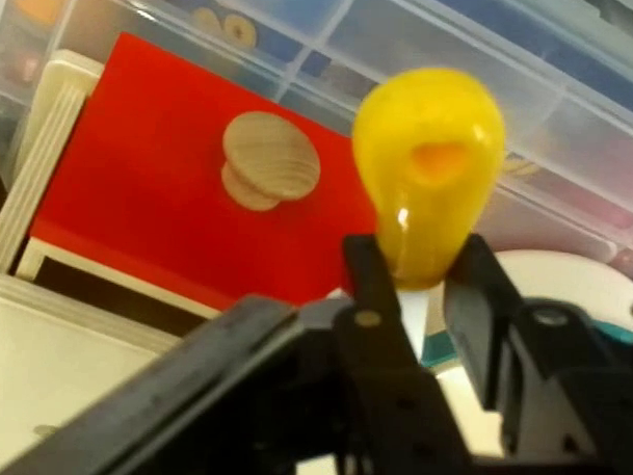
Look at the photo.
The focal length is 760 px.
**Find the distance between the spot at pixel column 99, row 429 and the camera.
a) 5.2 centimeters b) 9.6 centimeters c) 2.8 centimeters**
b)

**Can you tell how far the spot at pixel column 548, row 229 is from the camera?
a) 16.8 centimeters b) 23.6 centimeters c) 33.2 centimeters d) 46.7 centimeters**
c)

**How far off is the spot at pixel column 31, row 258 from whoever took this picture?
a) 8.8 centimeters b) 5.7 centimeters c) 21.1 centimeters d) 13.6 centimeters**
c)

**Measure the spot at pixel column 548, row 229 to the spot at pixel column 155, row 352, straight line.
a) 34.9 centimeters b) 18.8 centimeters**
b)

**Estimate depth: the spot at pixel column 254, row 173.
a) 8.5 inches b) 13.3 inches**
a)

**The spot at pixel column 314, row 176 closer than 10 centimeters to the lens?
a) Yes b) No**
b)

